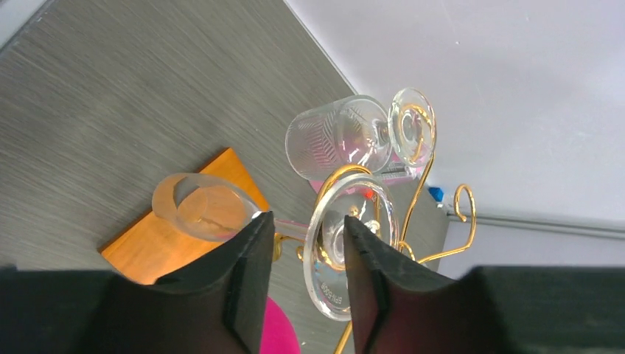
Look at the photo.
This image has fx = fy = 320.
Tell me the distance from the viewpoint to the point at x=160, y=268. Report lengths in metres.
0.401 m
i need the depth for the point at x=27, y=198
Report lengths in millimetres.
325 mm
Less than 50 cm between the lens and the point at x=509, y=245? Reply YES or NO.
NO
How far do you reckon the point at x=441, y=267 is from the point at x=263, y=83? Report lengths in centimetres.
88.4 cm
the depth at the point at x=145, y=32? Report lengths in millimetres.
402 mm
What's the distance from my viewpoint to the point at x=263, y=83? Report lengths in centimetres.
53.5 cm
